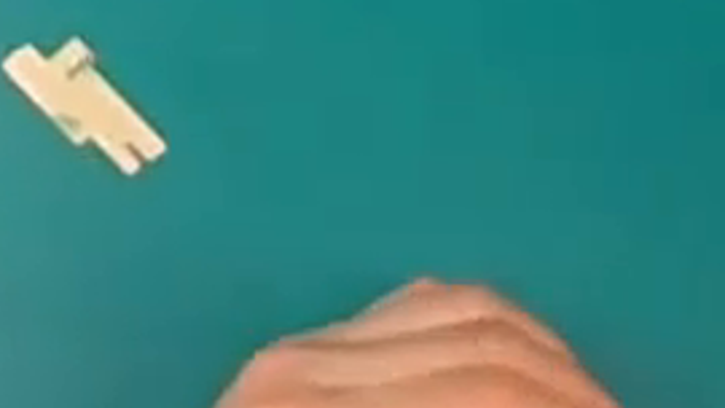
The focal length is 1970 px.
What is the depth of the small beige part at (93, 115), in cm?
47.4
